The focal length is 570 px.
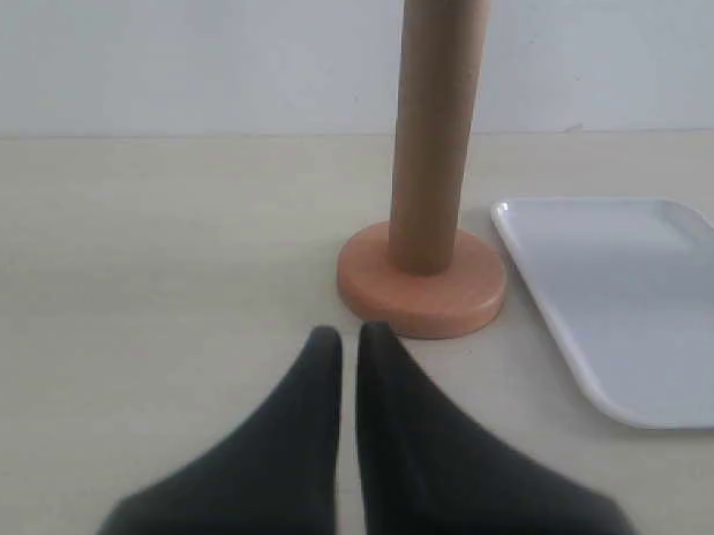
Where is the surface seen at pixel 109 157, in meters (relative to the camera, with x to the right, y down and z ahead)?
(-0.262, -0.116, 0.595)

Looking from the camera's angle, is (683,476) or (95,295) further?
(95,295)

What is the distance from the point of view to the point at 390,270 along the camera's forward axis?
416 millimetres

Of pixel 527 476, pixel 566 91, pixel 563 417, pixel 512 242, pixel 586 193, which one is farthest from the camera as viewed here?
pixel 566 91

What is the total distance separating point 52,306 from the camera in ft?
1.31

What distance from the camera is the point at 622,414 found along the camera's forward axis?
0.34 metres

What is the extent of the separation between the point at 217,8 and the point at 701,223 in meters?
0.50

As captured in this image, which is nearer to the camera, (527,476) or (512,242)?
(527,476)

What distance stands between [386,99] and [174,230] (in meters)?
0.30

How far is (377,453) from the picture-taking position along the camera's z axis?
0.09 meters

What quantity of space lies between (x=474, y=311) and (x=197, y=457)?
0.643 feet

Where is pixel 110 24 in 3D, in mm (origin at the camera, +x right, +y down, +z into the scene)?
(-246, -242, 557)

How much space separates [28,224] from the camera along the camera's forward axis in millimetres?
483

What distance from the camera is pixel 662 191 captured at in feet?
1.91

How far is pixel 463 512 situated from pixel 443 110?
301mm

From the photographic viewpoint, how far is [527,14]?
61.0cm

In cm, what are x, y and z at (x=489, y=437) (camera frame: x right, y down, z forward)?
(1.7, 2.1, 7.4)

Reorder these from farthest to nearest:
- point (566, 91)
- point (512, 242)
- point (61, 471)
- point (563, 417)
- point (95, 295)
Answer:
point (566, 91) > point (512, 242) > point (95, 295) > point (563, 417) > point (61, 471)

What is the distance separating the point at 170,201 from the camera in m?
0.53

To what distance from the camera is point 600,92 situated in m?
0.68

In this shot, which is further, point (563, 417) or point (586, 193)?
point (586, 193)

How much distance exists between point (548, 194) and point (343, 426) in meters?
0.35

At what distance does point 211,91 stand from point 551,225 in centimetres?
38.2
